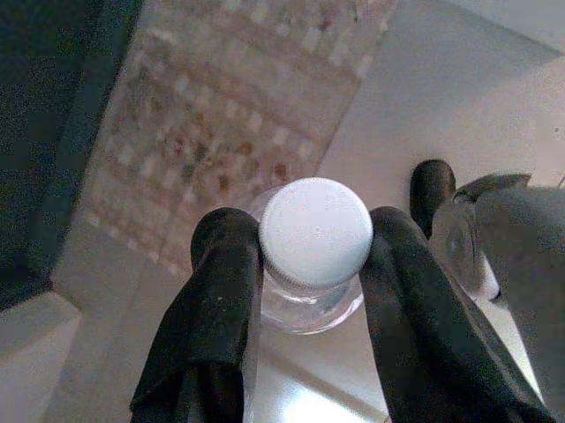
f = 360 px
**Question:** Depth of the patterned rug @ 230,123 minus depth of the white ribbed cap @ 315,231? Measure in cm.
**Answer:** 57.0 centimetres

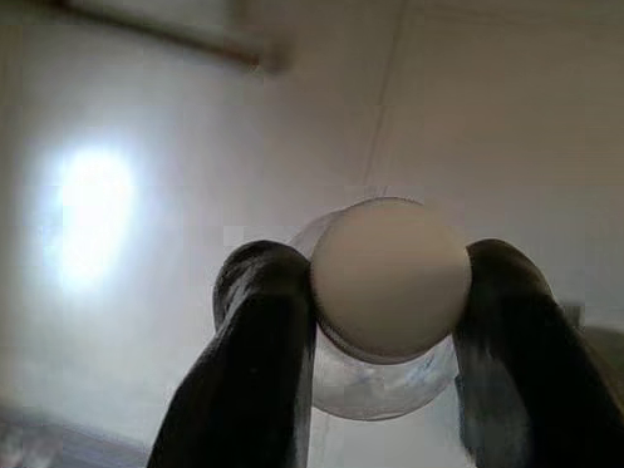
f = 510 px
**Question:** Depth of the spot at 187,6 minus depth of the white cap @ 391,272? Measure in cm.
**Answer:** 69.3 centimetres

